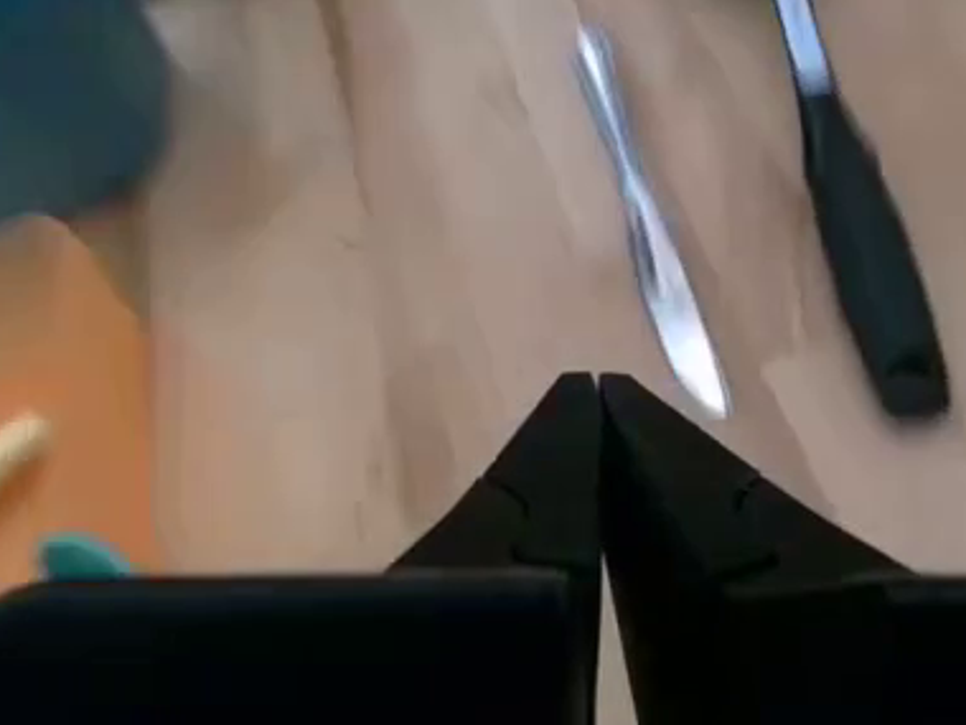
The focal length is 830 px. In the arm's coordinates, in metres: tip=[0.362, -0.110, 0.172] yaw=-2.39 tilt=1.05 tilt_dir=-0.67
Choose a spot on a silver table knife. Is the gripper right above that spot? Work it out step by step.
Silver table knife: pixel (664, 288)
Going straight down, the gripper lands at: (718, 710)
Gap right in the picture ≈ 0.002 m
Gap up in the picture ≈ 0.154 m
Picture right, in the arm's axes = (cos(yaw), sin(yaw)) = (cos(-2.39), sin(-2.39)) = (-0.731, -0.683)
Picture up, in the arm's axes = (-sin(yaw), cos(yaw)) = (0.683, -0.731)
Move = gap right * picture right + gap up * picture up = 0.002 * (-0.731, -0.683) + 0.154 * (0.683, -0.731) = (0.104, -0.114) m
Target = tip + move = (0.362, -0.110) + (0.104, -0.114) = (0.466, -0.224) m
Length of the move = sqrt(0.104^2 + (-0.114)^2) = 0.154 m
Lined up (within 0.02 m)? 0.154 >= 0.02, so no
